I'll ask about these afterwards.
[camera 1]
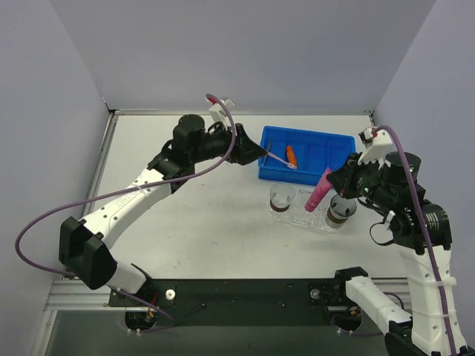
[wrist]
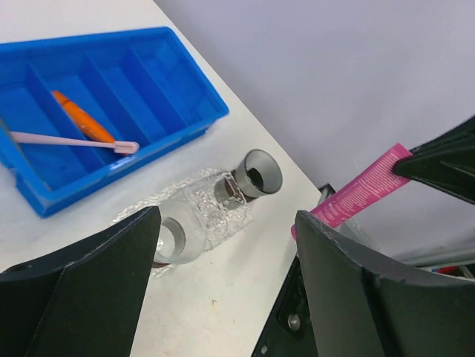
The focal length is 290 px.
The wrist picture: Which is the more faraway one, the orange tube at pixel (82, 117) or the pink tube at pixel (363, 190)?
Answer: The orange tube.
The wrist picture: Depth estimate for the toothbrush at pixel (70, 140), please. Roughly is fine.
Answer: 38 centimeters.
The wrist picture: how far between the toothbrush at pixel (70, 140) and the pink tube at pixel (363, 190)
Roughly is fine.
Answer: 36 centimeters.
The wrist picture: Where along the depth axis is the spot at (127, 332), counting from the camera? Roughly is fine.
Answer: 11 centimeters.
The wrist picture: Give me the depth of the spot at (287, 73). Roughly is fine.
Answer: 68 centimeters.
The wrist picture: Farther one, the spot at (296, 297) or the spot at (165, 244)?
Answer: The spot at (296, 297).
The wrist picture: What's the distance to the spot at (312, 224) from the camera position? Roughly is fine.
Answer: 12 centimeters.
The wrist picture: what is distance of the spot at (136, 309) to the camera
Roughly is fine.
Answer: 12 centimeters.
